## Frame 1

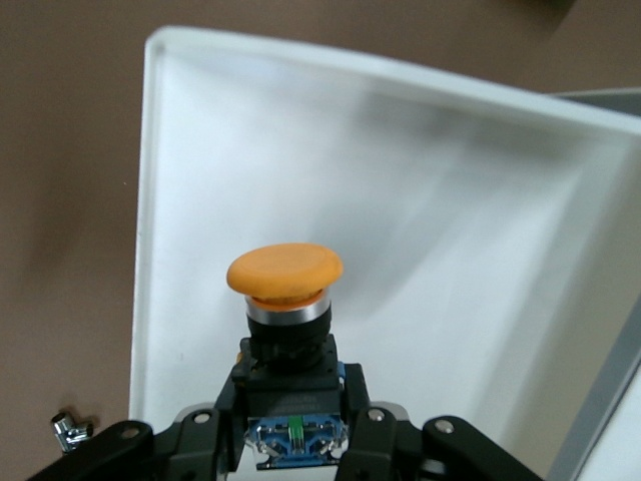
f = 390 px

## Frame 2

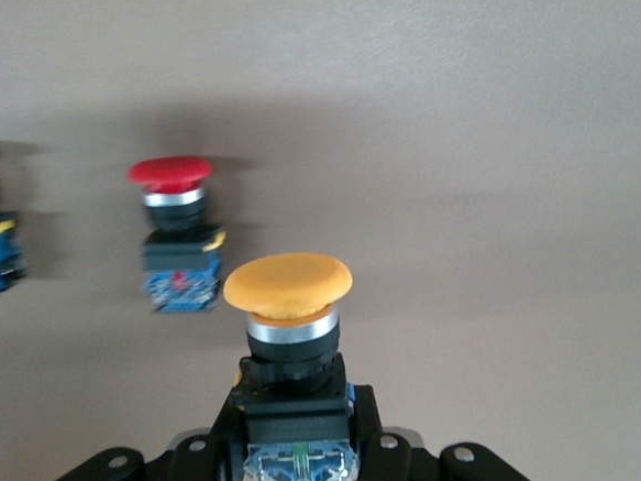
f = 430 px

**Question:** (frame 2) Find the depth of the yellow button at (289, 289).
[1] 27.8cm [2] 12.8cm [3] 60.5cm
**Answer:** [2]

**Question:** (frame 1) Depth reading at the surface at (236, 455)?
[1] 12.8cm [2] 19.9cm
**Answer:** [1]

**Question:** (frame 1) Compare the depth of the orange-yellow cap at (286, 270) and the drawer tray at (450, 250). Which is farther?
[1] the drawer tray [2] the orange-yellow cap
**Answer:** [1]

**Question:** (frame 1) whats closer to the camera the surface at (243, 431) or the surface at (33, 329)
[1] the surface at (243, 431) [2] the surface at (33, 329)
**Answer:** [1]

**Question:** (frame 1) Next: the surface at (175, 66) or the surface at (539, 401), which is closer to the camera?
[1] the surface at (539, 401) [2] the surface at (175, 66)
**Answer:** [2]

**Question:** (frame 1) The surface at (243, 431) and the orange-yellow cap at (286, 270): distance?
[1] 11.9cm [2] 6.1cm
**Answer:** [2]

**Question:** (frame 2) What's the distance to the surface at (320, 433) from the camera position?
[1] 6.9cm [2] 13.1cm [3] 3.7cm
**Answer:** [2]

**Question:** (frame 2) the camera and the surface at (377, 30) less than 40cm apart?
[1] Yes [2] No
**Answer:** [1]

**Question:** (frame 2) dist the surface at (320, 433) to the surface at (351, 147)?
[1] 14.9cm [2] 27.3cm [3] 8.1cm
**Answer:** [1]

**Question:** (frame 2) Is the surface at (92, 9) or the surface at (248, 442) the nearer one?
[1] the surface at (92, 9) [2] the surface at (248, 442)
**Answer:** [2]

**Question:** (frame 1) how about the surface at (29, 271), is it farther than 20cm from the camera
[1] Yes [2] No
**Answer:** [1]

